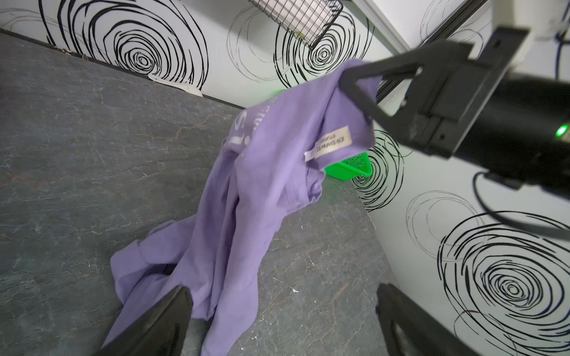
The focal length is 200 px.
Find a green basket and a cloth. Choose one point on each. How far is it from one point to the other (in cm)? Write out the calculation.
Green basket: at (347, 173), depth ≈ 69.8 cm
Cloth: at (262, 183), depth ≈ 19.6 cm
Offset in the image plane ≈ 24.7 cm
Depth offset = 69.8 − 19.6 = 50.2 cm
Distance = √(offset in the image plane² + depth offset²) = √(24.7² + 50.2²) = 55.9 cm
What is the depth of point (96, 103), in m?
0.395
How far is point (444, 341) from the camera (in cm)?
6.0
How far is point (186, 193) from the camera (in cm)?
40.5
